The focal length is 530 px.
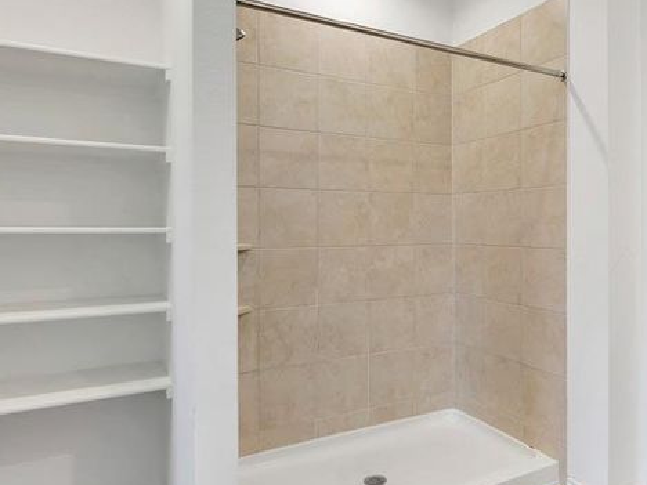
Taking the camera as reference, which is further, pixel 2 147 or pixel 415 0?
pixel 415 0

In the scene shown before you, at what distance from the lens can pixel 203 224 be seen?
1522mm

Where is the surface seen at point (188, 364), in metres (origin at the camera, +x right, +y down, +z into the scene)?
(-0.37, 0.35, 1.65)

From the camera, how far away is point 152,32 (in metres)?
2.40

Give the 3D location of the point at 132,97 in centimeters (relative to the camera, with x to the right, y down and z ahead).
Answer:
(-76, -60, 233)

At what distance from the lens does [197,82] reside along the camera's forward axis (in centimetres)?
151

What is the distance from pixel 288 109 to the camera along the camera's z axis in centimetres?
263

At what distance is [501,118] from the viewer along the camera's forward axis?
8.56 feet

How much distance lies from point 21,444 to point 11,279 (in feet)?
2.07

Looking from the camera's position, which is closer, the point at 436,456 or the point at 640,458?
the point at 640,458

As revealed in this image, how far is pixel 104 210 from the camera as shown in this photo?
2.30 m

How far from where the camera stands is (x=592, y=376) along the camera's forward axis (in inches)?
82.9

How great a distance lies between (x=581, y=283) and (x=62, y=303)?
209 centimetres

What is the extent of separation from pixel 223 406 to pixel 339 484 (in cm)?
112

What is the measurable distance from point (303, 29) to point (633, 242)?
6.08 ft

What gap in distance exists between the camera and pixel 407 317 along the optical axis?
9.58ft

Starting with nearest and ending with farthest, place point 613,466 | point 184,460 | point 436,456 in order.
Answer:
point 184,460
point 613,466
point 436,456

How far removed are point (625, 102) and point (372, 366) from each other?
179 centimetres

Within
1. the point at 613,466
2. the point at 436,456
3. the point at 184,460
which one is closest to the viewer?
the point at 184,460

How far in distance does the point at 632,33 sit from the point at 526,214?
92cm

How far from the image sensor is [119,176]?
2317 mm

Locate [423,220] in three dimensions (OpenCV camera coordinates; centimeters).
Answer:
(58, -13, 293)

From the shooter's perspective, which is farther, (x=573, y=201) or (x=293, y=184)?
(x=293, y=184)
